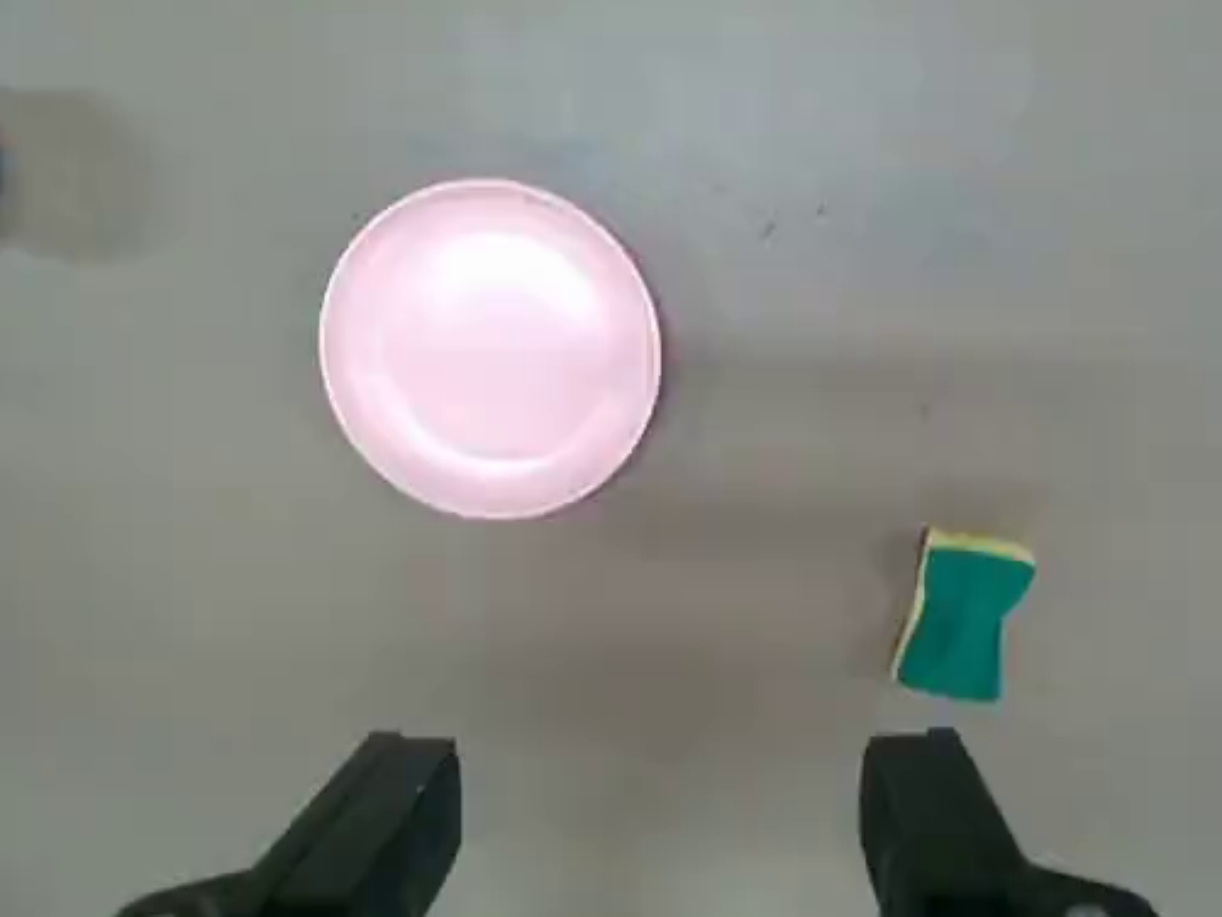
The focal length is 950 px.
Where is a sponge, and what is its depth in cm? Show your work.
Pixel: (964, 620)
Opposite edges: (944, 696), (983, 538)
Size in the image = √((983 - 944)² + (696 - 538)²) = 163 px
Actual size ≈ 10.5 cm
Depth = focal length · actual size / size in the image = 950 · 10.5 / 163 = 61.2 cm
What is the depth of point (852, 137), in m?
0.54
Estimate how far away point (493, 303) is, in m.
0.56
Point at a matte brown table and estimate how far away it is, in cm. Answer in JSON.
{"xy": [1037, 154], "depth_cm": 54.7}
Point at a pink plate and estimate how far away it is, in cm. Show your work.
Pixel: (491, 347)
Opposite edges: (320, 364), (660, 335)
Size in the image = √((660 - 320)² + (364 - 335)²) = 341 px
Actual size ≈ 20.1 cm
Depth = focal length · actual size / size in the image = 950 · 20.1 / 341 = 56.0 cm
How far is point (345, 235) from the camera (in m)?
0.56
